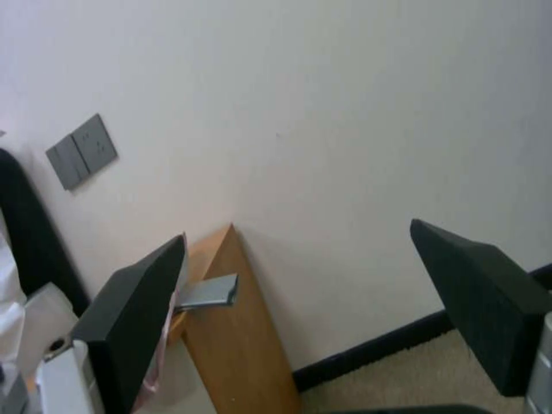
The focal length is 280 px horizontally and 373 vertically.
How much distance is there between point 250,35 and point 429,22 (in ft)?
1.278

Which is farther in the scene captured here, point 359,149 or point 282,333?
point 282,333

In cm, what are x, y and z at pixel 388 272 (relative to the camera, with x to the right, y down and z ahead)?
(29.9, 12.7, 74.0)

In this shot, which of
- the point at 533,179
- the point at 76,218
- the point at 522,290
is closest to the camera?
the point at 522,290

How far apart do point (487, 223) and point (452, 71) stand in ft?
0.980

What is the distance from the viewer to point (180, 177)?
0.724m

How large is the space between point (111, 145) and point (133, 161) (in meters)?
0.061

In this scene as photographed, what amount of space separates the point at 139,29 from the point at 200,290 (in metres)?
0.499

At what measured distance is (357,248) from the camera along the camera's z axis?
731mm

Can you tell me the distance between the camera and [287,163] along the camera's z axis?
0.693m

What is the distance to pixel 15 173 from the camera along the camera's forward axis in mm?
732

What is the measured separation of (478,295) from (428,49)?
2.129 ft

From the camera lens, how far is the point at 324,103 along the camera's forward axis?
65.3 centimetres

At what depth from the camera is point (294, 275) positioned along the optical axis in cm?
76.6

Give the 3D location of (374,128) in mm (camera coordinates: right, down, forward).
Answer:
(230, -140, 656)

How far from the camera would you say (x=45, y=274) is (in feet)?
2.478

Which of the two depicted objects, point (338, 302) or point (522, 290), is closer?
point (522, 290)

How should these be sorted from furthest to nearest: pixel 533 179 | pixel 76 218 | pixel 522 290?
pixel 76 218, pixel 533 179, pixel 522 290

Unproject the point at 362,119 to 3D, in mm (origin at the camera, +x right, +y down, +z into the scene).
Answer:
(202, -155, 654)

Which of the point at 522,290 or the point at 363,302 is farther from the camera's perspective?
the point at 363,302

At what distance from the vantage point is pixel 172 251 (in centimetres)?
11.6

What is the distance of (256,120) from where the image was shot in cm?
67.6

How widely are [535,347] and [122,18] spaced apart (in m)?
0.800
